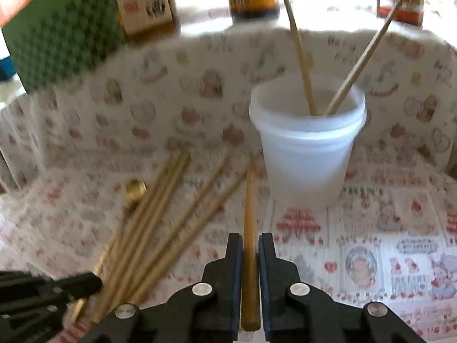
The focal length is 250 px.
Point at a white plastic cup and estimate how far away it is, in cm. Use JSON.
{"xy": [307, 161], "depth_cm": 18.9}
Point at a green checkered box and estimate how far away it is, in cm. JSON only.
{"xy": [62, 26], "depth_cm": 19.1}
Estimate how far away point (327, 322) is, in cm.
6.1
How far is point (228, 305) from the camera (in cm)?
7.2
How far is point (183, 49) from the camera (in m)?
0.24
